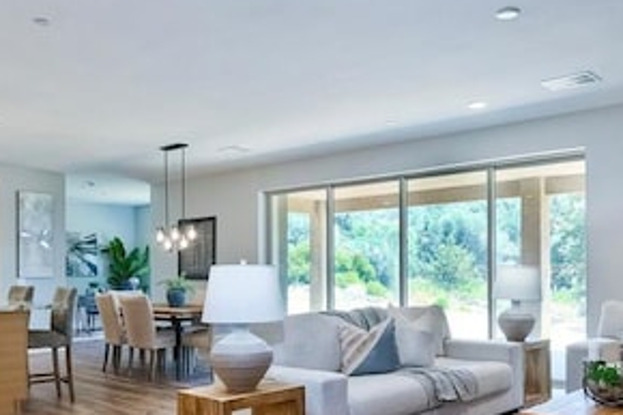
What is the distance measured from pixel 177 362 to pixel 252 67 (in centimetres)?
378

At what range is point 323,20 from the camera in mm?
3798

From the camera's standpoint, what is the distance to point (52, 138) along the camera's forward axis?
7020mm

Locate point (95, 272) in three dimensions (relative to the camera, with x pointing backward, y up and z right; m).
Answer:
(-13.79, -1.40, -4.52)

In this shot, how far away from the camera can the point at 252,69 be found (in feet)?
15.4

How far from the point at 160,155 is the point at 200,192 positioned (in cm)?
151

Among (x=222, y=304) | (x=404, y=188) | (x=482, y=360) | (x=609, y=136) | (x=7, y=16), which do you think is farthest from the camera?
(x=404, y=188)

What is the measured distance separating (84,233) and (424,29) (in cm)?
1127

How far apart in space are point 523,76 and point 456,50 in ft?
2.61

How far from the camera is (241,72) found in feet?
15.6

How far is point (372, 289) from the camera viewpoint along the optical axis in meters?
7.55

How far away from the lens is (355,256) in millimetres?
7820

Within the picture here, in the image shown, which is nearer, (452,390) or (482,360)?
(452,390)

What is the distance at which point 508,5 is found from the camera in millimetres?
3554

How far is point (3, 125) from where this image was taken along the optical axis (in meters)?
6.40

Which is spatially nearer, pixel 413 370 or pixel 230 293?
pixel 230 293

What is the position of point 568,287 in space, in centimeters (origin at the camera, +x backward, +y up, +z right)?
(-591, -75, 238)

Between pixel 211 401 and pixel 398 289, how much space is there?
4.52 meters

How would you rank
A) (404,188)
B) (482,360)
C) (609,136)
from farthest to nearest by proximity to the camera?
(404,188)
(609,136)
(482,360)

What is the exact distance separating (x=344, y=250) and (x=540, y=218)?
2536 millimetres

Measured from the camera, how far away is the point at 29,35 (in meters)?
4.03

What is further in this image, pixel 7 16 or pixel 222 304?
pixel 7 16

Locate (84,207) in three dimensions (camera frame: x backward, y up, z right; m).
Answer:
(-13.84, -0.06, -4.71)
